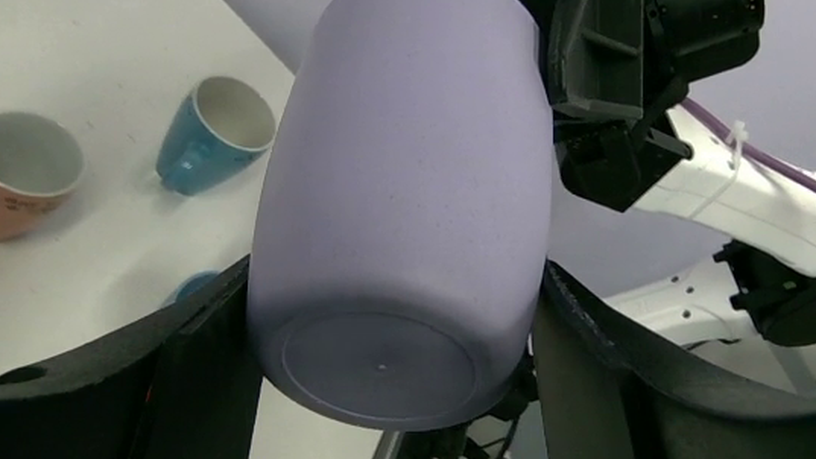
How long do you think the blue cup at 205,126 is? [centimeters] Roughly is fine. 12 cm
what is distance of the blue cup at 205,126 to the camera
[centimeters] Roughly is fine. 49 cm
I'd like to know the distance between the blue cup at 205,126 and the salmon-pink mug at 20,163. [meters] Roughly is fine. 0.13 m
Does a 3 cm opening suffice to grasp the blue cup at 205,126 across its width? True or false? False
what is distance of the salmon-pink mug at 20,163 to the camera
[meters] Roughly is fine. 0.42 m
